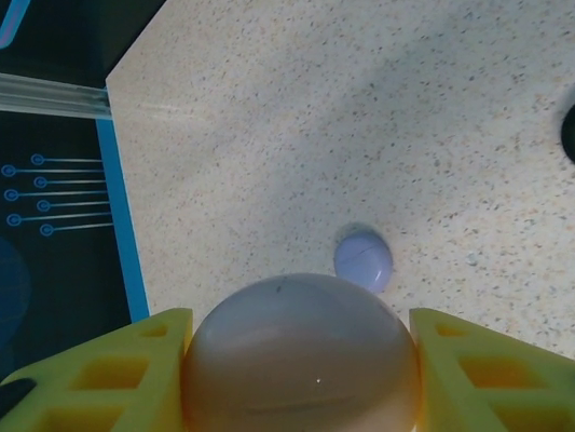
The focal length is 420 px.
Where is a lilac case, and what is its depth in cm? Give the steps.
Pixel: (364, 259)
Opposite edges: (338, 246), (391, 270)
Size in pixels = √((391 − 338)² + (270 − 246)²) = 58 px
Real size ≈ 4.6 cm
Distance from the camera = focal length × real size / size in pixels = 420 × 4.6 / 58 = 33.3 cm
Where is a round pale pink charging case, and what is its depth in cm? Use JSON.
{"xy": [301, 351], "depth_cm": 8.0}
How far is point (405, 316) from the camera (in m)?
0.322
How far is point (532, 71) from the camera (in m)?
0.264
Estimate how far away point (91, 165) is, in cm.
69.1
